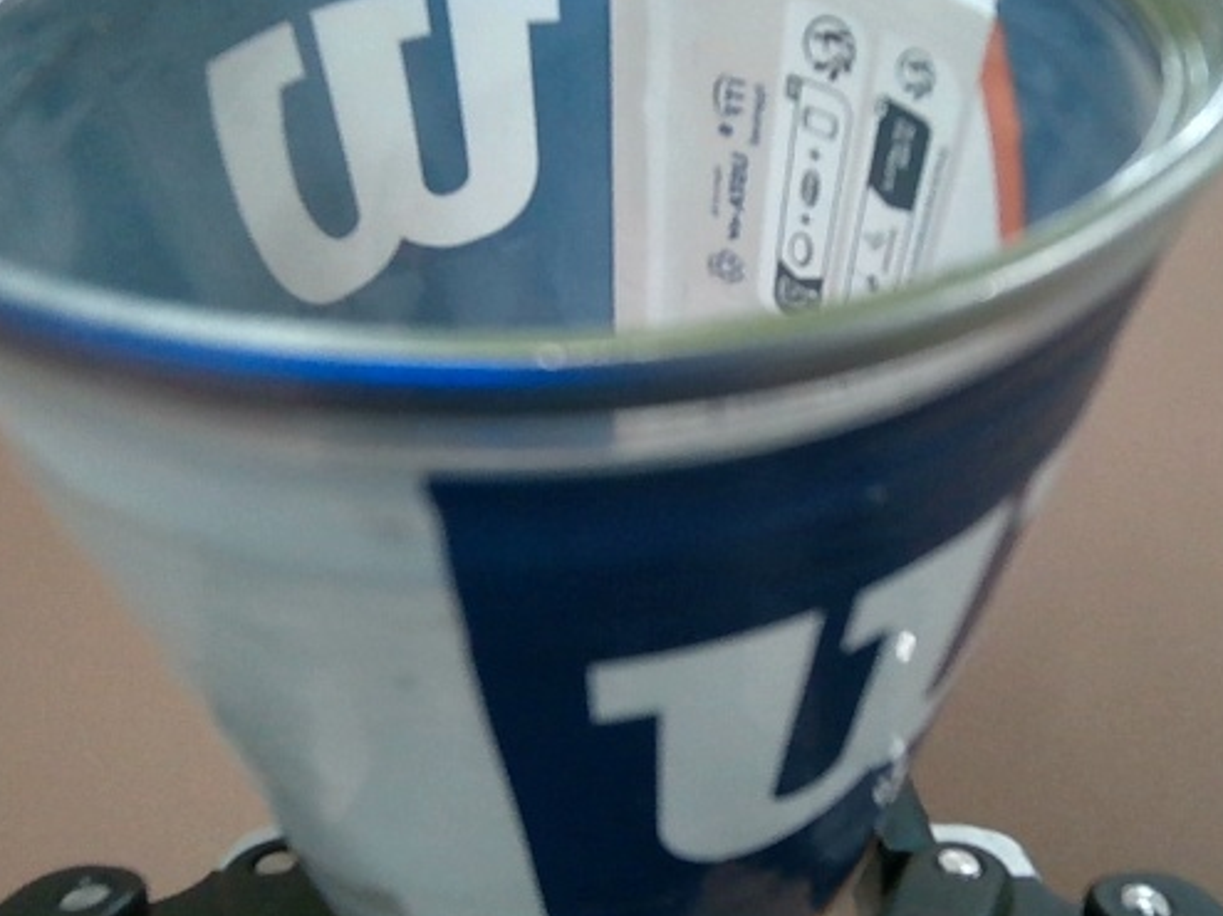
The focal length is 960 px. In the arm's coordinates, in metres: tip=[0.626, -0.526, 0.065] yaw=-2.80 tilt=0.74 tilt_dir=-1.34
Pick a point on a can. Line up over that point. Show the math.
Can: pixel (644, 578)
Spot straight below the gripper: (643, 801)
Error right in the image ≈ -0.003 m
Error up in the image ≈ -0.014 m (as if seen from straight overhead; perspective puts the point's pixel above the landing spot)
Image right, in the arm's axes = (cos(yaw), sin(yaw)) = (cos(-2.80), sin(-2.80)) = (-0.942, -0.335)
Image up, in the arm's axes = (-sin(yaw), cos(yaw)) = (0.335, -0.942)
Move = error right · image right + error up · image up = -0.003 · (-0.942, -0.335) + (-0.014) · (0.335, -0.942) = (-0.002, 0.014) m
Target = tip + move = (0.626, -0.526) + (-0.002, 0.014) = (0.624, -0.512) m
Distance to move = √((-0.002)² + 0.014²) = 0.014 m
Already lined up (within 0.02 m)? 0.014 < 0.02, so yes
